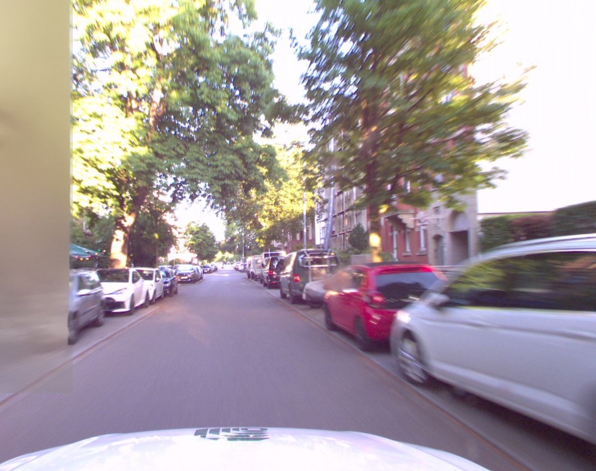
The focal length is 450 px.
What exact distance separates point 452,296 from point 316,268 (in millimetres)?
11117

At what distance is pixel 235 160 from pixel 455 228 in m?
13.3

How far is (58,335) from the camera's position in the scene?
293 inches

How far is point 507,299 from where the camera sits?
431cm

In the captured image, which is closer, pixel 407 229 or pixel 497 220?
pixel 497 220

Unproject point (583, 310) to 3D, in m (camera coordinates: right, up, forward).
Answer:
(1.97, -0.53, 3.54)

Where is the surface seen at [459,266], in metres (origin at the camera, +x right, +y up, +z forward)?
(1.62, -0.32, 4.99)

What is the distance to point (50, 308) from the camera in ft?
24.6

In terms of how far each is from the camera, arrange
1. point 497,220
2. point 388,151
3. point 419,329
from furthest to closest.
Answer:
point 497,220
point 388,151
point 419,329

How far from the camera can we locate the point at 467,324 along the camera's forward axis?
4620 millimetres

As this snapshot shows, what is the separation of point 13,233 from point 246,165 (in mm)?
19156

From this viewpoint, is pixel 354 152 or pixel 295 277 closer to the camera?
pixel 354 152

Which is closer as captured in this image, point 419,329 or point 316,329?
point 419,329

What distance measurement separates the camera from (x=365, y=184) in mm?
13966

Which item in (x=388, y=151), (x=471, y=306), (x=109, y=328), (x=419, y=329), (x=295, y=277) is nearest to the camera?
(x=471, y=306)

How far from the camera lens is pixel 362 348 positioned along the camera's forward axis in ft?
25.3

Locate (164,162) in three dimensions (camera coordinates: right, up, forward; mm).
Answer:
(-5060, 2716, 16391)

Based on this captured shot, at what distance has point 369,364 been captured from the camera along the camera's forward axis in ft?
22.5

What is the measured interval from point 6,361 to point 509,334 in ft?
22.9

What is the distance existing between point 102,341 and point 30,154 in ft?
28.3

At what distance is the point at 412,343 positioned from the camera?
18.8 ft

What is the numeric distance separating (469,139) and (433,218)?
53.5 ft

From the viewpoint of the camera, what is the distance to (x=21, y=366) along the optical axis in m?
6.12
